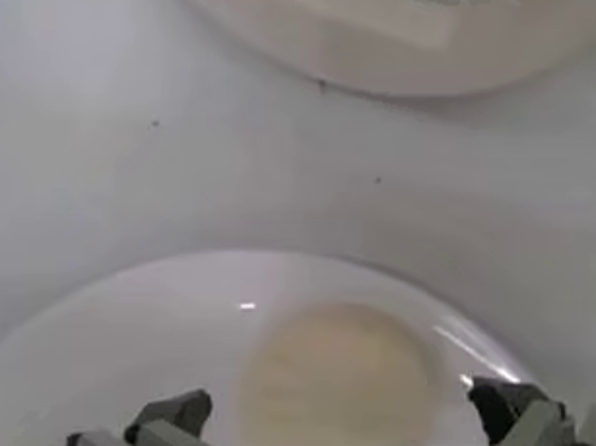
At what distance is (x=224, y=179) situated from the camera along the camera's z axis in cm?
30.8

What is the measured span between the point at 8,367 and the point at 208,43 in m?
0.178

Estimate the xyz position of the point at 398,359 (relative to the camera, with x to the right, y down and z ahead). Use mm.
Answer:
(45, 61, 282)

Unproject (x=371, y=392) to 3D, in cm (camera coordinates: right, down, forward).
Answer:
(3.3, 7.5, 27.9)

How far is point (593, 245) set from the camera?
0.317m

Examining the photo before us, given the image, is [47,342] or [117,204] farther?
[117,204]

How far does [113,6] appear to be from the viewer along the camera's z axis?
325 millimetres

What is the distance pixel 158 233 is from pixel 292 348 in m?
0.082

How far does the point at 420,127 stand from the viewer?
0.324 metres

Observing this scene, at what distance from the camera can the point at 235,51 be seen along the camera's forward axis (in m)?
0.325

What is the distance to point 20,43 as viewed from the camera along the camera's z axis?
31.6 centimetres

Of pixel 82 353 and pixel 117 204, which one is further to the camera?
pixel 117 204

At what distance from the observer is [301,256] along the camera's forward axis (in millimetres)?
281

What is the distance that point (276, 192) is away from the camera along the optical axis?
0.309 m

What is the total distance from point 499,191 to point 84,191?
0.202 meters

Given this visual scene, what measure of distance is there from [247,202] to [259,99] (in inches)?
2.09

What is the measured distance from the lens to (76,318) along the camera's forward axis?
0.879 ft

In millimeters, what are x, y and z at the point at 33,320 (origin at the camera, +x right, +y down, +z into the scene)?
(-109, 41, 265)

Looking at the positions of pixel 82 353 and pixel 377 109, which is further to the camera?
pixel 377 109

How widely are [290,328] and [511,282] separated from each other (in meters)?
0.112

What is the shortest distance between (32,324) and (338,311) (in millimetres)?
129
